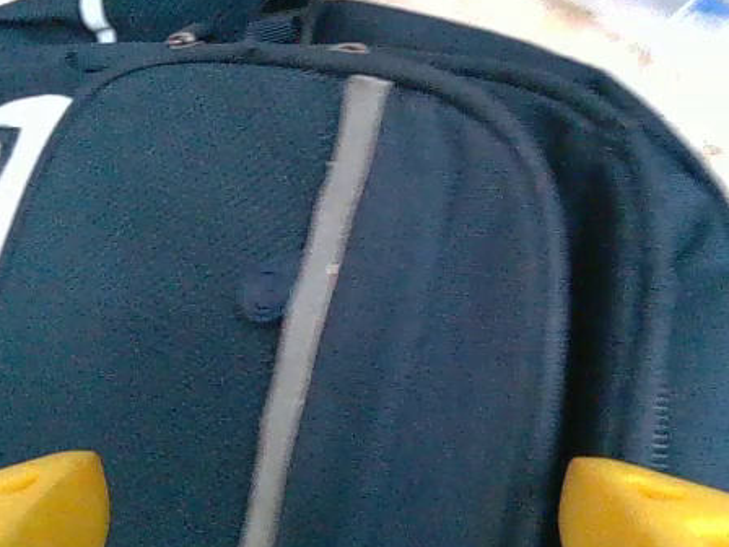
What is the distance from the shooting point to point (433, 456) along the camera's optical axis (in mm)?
124

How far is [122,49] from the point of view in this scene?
9.06 inches

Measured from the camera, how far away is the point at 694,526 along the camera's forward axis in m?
0.074

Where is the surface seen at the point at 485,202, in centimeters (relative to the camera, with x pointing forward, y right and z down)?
(13.6, 2.5, -1.5)

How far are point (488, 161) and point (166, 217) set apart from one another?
8.1 cm

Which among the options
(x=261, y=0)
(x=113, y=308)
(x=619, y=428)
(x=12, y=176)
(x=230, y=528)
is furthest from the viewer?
(x=261, y=0)

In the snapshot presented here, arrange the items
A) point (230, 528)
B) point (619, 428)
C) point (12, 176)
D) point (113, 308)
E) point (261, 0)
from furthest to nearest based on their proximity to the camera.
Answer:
point (261, 0) > point (12, 176) > point (113, 308) > point (230, 528) > point (619, 428)

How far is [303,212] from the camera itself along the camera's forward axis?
0.484ft

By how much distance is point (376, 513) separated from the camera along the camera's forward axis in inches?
4.87

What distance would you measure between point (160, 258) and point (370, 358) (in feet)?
0.202

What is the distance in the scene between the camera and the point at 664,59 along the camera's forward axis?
0.848 feet

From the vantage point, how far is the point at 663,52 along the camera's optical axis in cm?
25.9

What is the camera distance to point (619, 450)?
0.359ft

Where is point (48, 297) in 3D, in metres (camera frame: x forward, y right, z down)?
(0.166, -0.085, 0.006)

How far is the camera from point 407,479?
0.408ft

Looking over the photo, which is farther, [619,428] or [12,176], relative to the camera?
[12,176]

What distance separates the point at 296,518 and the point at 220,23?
20.4 cm

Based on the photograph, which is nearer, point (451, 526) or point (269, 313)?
point (451, 526)

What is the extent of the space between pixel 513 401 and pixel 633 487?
39 mm

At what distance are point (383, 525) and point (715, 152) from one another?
19.6 centimetres

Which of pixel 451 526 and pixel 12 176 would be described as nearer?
pixel 451 526

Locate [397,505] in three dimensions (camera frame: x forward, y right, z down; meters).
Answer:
(0.123, 0.006, 0.044)

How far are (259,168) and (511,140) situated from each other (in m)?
0.060
